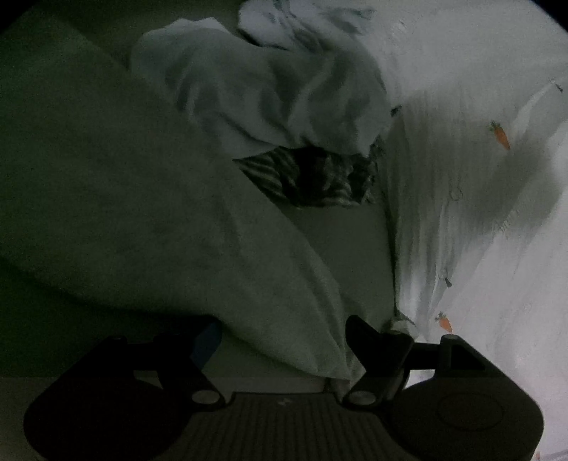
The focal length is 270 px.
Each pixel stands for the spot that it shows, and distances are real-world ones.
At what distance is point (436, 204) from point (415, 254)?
0.132 meters

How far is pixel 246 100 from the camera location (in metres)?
0.148

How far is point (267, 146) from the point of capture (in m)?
0.170

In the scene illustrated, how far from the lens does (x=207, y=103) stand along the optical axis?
0.423 ft

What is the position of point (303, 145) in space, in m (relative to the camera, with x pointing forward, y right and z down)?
(0.188, 0.011, -0.081)

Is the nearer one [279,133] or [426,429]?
[426,429]

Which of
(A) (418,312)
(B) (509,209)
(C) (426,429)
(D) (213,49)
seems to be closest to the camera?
(C) (426,429)

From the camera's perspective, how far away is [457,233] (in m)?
0.509

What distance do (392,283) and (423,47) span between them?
47.1 centimetres

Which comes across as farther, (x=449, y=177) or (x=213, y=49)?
(x=449, y=177)

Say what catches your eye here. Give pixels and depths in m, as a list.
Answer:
- crumpled white cloth (266, 89): 0.158 m
- dark striped cloth (312, 177): 0.200 m

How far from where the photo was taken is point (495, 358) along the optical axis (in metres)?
0.540

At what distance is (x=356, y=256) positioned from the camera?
1.018ft

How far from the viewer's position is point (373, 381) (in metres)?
0.066

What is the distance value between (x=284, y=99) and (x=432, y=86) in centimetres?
43.6

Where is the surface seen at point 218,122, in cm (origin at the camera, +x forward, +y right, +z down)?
(13.7, -4.1, -7.6)

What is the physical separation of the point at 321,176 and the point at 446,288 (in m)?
0.537

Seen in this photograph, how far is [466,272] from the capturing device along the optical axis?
20.67 inches
